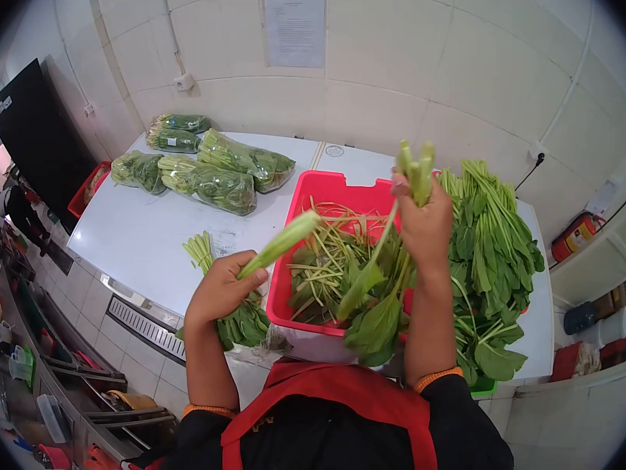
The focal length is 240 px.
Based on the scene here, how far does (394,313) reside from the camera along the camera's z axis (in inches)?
16.03

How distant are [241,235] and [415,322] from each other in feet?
1.972

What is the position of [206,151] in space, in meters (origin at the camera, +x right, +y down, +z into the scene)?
(-0.419, -0.329, 0.841)

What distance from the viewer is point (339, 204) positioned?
0.775 metres

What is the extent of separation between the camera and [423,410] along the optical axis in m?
0.224

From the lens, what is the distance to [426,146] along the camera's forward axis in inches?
8.91

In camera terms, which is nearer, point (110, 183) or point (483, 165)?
point (483, 165)

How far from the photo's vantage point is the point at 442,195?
0.261 meters

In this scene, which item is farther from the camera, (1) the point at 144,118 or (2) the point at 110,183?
(1) the point at 144,118

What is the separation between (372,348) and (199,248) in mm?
586

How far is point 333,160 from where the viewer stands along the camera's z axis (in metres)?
0.978

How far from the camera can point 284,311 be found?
1.993 ft

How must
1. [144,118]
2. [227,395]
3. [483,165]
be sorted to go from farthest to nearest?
[144,118], [483,165], [227,395]

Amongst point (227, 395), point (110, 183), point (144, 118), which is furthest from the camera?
point (144, 118)

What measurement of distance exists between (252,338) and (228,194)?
441mm

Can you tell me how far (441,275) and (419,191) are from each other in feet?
0.373

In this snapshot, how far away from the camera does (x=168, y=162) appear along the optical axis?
2.517 ft

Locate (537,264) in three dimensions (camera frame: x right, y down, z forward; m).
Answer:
(0.636, 0.081, 0.458)

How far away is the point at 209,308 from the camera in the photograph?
0.302 meters

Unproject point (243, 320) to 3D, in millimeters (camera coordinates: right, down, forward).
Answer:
(-186, 229, 603)

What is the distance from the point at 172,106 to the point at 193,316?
122.3 cm

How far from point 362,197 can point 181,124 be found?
96.7cm

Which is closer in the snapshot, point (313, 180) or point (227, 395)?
point (227, 395)
